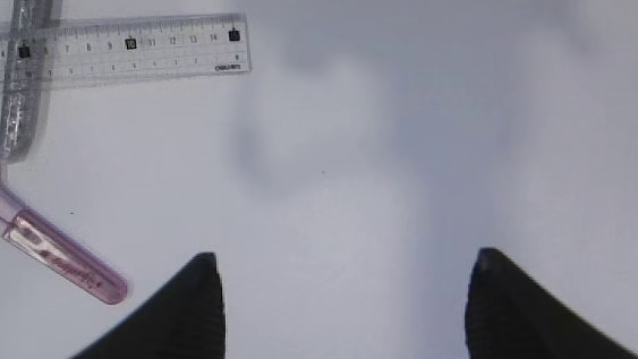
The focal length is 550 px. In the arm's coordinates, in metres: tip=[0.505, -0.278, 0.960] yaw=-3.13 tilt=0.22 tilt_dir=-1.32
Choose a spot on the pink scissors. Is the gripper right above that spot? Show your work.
Pink scissors: at (9, 219)
Where the gripper would land: (354, 130)
Gap right in the image ≈ -0.181 m
Gap up in the image ≈ -0.048 m
Image right, in the arm's axes = (cos(yaw), sin(yaw)) = (cos(-3.13), sin(-3.13)) = (-1.000, -0.012)
Image up, in the arm's axes = (-sin(yaw), cos(yaw)) = (0.012, -1.000)
Move = gap right * image right + gap up * image up = -0.181 * (-1.000, -0.012) + (-0.048) * (0.012, -1.000) = (0.180, 0.050) m
New position = tip + move = (0.505, -0.278) + (0.180, 0.050) = (0.685, -0.228) m
Length of the move = sqrt(0.180^2 + 0.050^2) = 0.187 m
Lined up (within 0.02 m)? 0.187 >= 0.02, so no
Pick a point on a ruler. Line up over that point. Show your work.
Ruler: at (79, 54)
Where the gripper would land: (354, 130)
Gap right in the image ≈ -0.138 m
Gap up in the image ≈ 0.038 m
Image right, in the arm's axes = (cos(yaw), sin(yaw)) = (cos(-3.13), sin(-3.13)) = (-1.000, -0.012)
Image up, in the arm's axes = (-sin(yaw), cos(yaw)) = (0.012, -1.000)
Move = gap right * image right + gap up * image up = -0.138 * (-1.000, -0.012) + 0.038 * (0.012, -1.000) = (0.138, -0.036) m
New position = tip + move = (0.505, -0.278) + (0.138, -0.036) = (0.643, -0.314) m
Length of the move = sqrt(0.138^2 + (-0.036)^2) = 0.143 m
Lined up before moving (within 0.02 m)? 0.143 >= 0.02, so no
